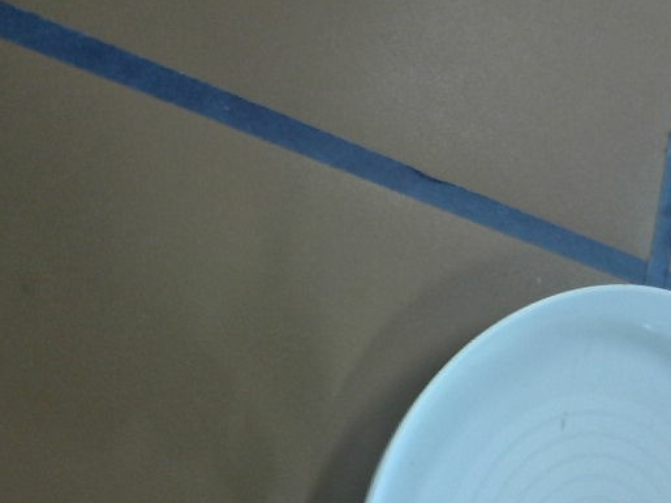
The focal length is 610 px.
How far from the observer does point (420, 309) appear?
190 mm

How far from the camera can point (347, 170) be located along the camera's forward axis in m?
0.188

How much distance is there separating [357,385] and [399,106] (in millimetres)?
89

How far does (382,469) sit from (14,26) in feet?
0.502

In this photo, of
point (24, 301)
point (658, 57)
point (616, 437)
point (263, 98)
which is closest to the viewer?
point (24, 301)

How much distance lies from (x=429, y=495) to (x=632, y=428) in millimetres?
80

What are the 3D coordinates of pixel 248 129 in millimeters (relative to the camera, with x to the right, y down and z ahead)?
(-26, -36, 179)

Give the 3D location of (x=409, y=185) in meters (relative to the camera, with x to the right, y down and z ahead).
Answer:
(0.024, -0.021, 0.194)

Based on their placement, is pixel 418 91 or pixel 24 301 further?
pixel 418 91

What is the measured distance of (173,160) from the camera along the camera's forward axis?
170 millimetres

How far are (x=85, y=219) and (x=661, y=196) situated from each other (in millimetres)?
199

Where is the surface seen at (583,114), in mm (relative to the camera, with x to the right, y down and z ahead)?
(88, -49, 220)

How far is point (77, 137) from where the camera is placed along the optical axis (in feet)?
0.534

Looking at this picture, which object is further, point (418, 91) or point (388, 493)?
point (418, 91)

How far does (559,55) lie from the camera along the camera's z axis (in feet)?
0.721

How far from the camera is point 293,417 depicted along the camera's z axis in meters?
0.172

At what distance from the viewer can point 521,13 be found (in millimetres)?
217

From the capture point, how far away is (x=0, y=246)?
153 mm

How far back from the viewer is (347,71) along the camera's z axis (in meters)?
0.192

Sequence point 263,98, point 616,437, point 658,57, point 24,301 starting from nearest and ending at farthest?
1. point 24,301
2. point 263,98
3. point 616,437
4. point 658,57

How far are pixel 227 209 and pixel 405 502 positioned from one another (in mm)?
98

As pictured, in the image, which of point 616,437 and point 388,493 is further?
point 616,437

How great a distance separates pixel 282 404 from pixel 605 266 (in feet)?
0.409
